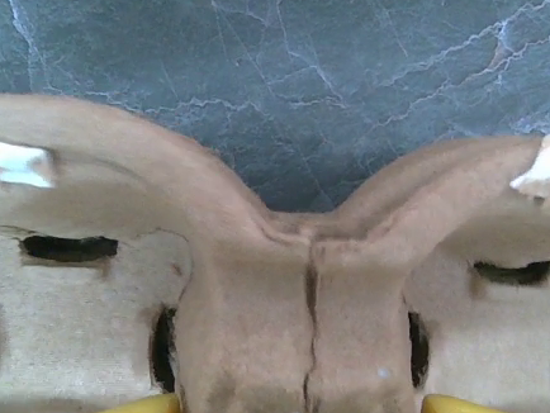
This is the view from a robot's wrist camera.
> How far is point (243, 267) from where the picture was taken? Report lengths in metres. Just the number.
0.076
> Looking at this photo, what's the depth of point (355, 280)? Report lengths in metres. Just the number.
0.074
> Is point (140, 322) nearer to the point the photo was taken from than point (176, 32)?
yes
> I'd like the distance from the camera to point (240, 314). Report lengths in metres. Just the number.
0.076
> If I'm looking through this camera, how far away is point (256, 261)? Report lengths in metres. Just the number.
0.075
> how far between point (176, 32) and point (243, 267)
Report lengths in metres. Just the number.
0.092
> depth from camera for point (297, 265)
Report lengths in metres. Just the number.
0.075
